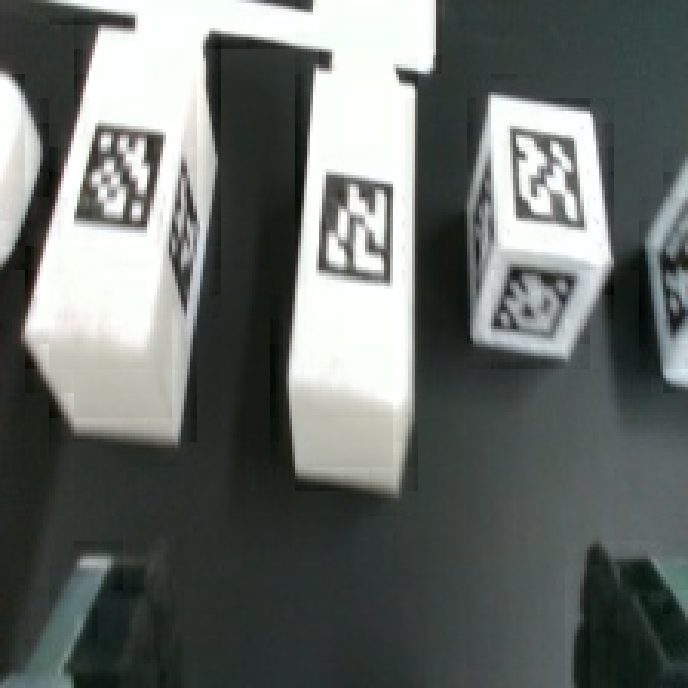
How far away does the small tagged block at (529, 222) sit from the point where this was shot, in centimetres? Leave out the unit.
13.5
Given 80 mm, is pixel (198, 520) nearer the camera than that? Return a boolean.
false
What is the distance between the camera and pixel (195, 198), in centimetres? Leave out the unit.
15.3
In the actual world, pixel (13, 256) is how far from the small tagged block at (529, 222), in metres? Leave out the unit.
0.162
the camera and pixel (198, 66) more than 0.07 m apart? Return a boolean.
true
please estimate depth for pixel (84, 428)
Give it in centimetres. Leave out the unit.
14.1
